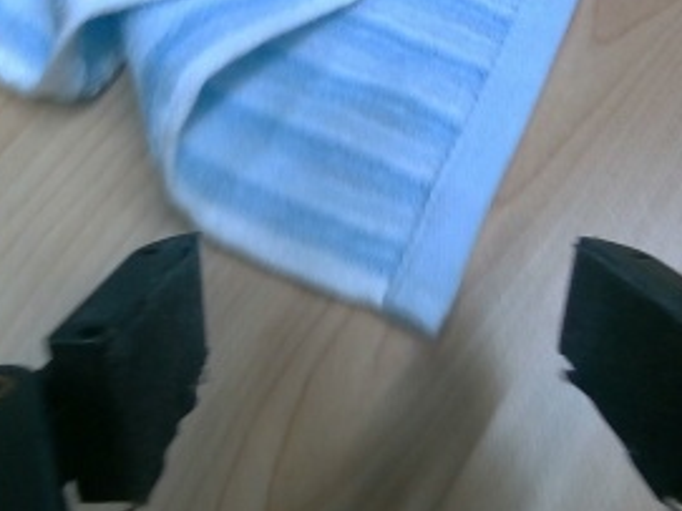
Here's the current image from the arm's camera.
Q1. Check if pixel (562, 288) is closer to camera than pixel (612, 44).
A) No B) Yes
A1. B)

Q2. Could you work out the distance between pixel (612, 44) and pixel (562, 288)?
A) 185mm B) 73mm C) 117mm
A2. B)

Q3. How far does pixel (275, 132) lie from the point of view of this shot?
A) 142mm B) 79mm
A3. A)

